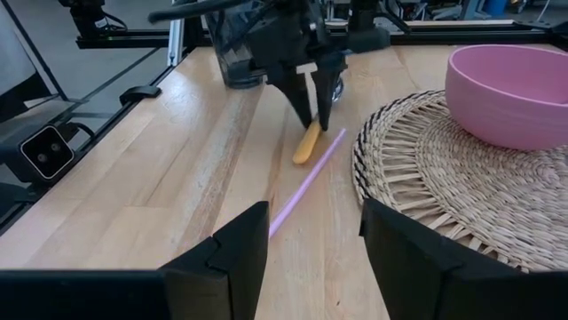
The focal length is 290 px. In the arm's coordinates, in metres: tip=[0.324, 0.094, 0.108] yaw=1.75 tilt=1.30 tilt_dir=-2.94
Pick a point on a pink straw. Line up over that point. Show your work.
Pink straw: at (305, 181)
Spot straight below the gripper: below the image
Offset right in the image: about 0.002 m
Offset up in the image: about 0.140 m
Image right, in the arm's axes = (cos(yaw), sin(yaw)) = (cos(1.75), sin(1.75)) = (-0.178, 0.984)
Image up, in the arm's axes = (-sin(yaw), cos(yaw)) = (-0.984, -0.178)
Move = offset right * image right + offset up * image up = 0.002 * (-0.178, 0.984) + 0.140 * (-0.984, -0.178) = (-0.138, -0.023) m
Goal = tip + move = (0.324, 0.094) + (-0.138, -0.023) = (0.186, 0.071) m
Distance to move = sqrt((-0.138)^2 + (-0.023)^2) = 0.140 m
Already lined up (within 0.02 m)? 0.140 >= 0.02, so no
